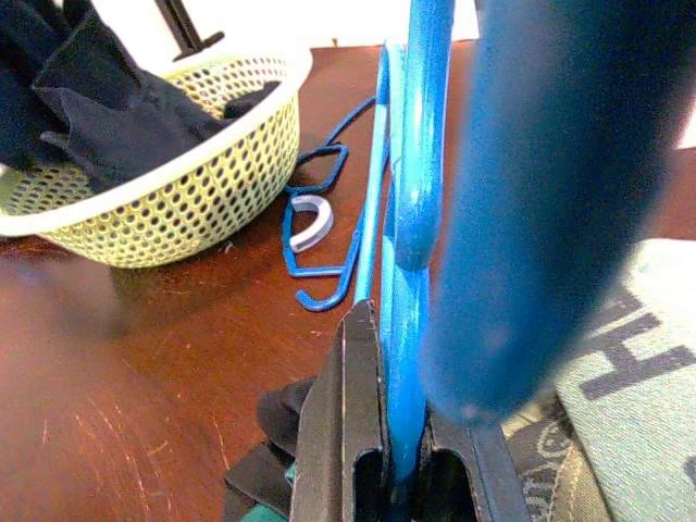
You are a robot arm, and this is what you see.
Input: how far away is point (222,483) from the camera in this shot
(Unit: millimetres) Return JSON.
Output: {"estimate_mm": 196}
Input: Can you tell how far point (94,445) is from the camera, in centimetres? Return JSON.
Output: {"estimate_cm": 23.7}
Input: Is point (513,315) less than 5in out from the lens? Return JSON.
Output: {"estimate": true}
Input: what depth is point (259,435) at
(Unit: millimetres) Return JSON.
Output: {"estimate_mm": 209}
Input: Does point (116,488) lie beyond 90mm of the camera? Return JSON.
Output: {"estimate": true}
